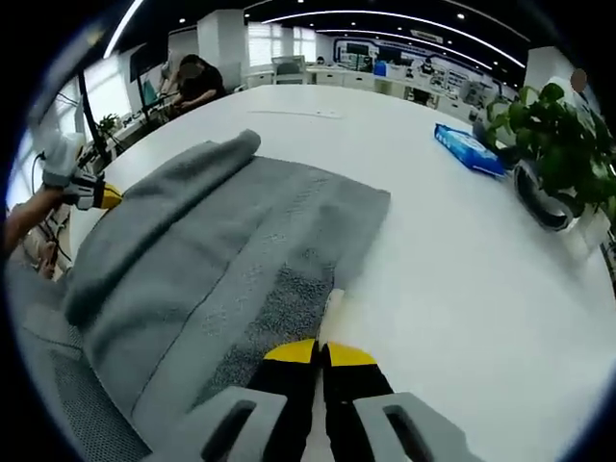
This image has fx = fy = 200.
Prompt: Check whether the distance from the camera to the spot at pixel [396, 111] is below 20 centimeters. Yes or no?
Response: no

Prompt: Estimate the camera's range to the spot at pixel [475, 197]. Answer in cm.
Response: I'd say 22.6 centimeters.

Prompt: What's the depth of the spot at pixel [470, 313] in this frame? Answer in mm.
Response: That's 125 millimeters.

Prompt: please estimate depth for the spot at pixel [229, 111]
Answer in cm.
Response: Maybe 50.6 centimeters.

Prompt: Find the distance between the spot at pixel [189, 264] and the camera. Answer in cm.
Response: That's 13.4 centimeters.

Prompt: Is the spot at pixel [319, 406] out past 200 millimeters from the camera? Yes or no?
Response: no

